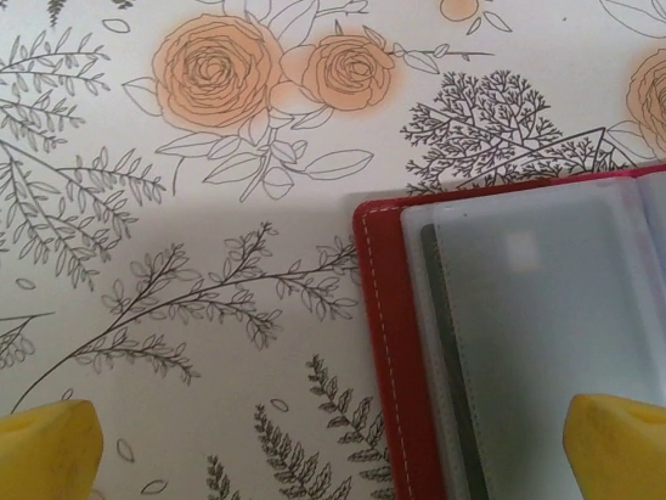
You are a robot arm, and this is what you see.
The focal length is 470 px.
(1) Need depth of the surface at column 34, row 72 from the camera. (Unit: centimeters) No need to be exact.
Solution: Roughly 14 centimeters from the viewpoint.
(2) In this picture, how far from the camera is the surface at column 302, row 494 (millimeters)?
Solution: Maybe 124 millimeters.
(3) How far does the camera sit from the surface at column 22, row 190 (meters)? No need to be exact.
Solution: 0.14 meters, roughly.
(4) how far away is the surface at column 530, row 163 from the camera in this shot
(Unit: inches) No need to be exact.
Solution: I'd say 6 inches.
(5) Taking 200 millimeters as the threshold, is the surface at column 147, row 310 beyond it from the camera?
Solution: No
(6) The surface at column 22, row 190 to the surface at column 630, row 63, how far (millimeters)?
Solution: 190 millimeters or so.
